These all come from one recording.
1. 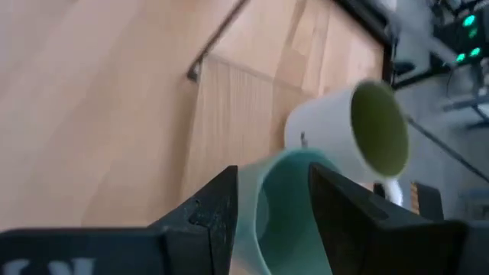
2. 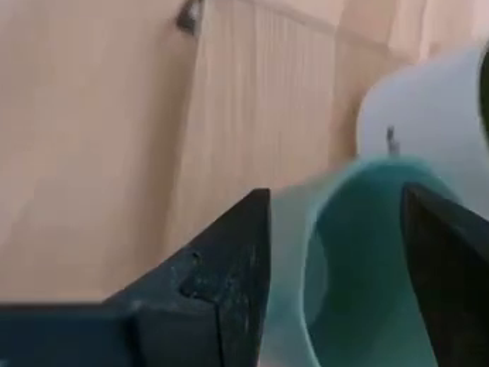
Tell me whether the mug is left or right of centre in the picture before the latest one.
Right.
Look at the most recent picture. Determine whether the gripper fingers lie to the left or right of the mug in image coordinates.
Left.
